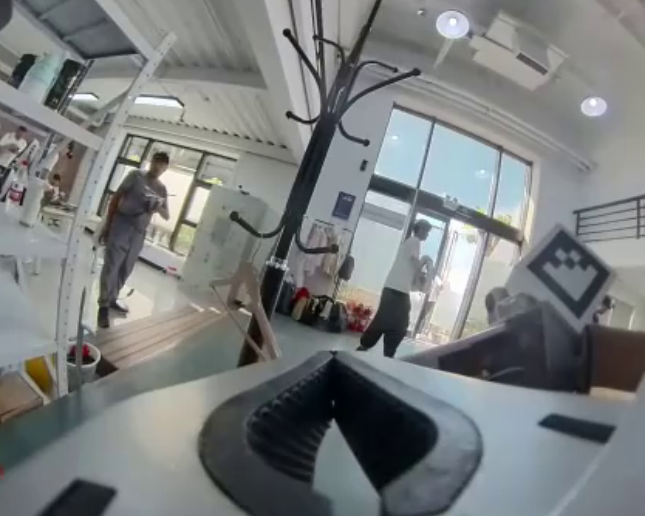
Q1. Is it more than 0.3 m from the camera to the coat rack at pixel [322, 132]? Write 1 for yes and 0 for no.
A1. 1

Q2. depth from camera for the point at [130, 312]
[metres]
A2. 2.06 m.

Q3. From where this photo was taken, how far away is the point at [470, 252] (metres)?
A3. 4.09 m.

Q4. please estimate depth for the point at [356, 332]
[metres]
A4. 3.56 m.

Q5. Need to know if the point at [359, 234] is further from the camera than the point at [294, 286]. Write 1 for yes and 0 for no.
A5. 1

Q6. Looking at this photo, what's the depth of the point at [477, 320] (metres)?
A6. 4.07 m.

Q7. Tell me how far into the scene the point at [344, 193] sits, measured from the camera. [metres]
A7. 3.84 m.

